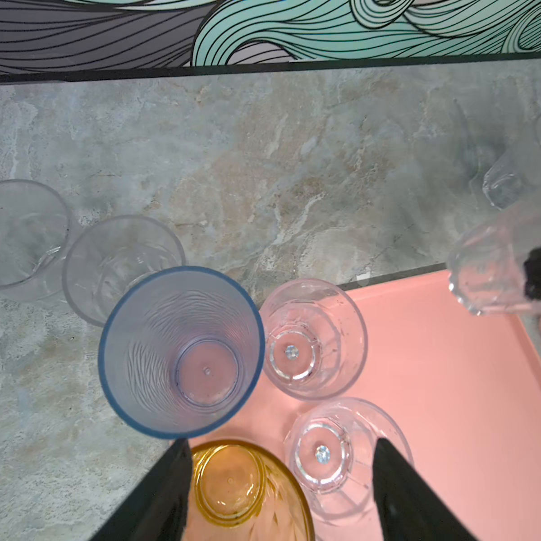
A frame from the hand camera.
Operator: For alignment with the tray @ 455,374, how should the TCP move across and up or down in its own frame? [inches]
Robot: 7.1 in right / 5.6 in down.
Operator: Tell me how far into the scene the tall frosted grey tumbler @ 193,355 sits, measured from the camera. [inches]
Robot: 11.3 in.
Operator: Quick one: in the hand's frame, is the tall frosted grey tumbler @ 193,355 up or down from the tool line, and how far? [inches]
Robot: 4.2 in down.
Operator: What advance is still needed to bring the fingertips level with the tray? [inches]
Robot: 7.0 in.
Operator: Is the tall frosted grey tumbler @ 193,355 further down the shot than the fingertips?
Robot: No.
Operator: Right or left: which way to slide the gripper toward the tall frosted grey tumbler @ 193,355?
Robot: Left.
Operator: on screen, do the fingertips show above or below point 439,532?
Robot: Above.
